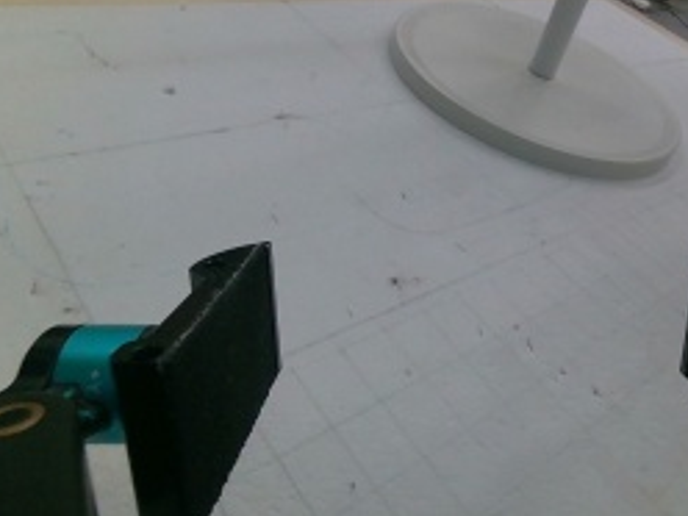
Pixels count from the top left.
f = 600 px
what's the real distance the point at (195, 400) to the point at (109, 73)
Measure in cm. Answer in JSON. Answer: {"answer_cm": 27.5}
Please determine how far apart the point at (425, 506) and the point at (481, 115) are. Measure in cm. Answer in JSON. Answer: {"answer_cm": 23.0}
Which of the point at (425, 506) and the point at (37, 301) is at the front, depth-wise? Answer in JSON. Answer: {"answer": "point at (425, 506)"}
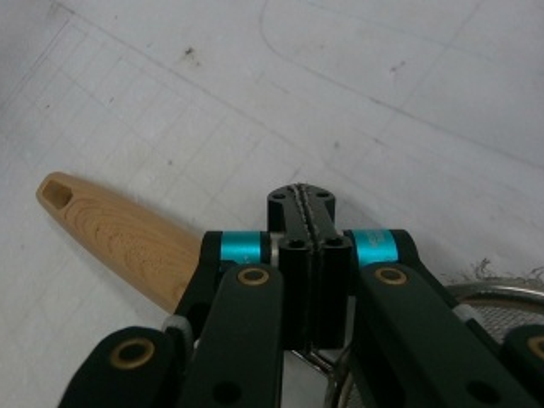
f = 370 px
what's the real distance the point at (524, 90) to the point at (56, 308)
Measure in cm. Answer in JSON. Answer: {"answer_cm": 17.2}
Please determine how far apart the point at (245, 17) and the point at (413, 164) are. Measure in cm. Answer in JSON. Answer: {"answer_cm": 9.5}
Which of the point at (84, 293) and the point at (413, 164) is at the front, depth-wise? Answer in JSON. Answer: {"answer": "point at (413, 164)"}
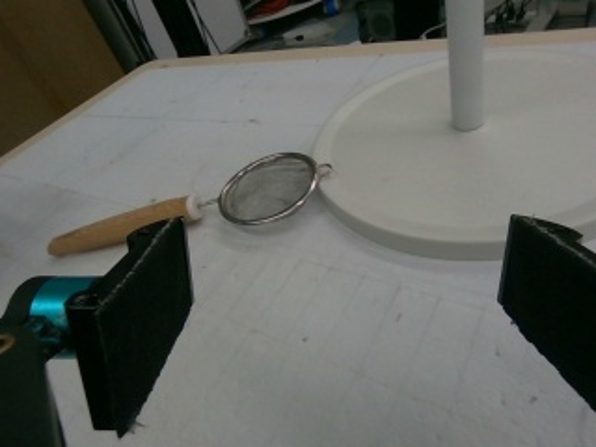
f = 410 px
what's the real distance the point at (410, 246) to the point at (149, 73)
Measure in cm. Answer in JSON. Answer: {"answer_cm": 54.5}
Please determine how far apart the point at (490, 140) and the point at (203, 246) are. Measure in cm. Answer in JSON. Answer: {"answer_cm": 18.8}
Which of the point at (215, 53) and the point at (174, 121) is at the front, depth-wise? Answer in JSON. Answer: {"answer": "point at (174, 121)"}
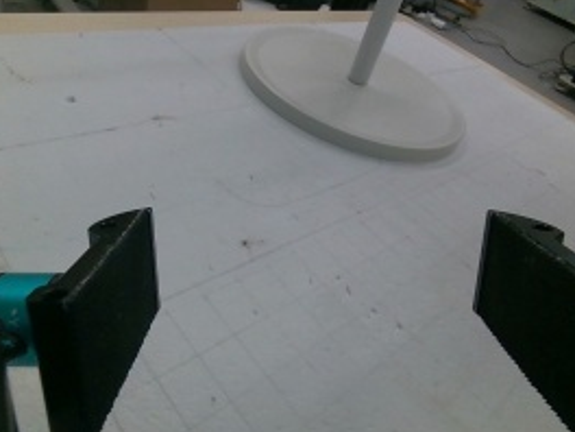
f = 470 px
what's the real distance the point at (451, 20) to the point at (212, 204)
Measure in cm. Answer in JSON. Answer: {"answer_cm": 332.5}
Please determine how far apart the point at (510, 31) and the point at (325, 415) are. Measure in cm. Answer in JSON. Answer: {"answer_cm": 379.2}
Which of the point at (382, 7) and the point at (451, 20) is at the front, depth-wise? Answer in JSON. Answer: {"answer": "point at (382, 7)"}
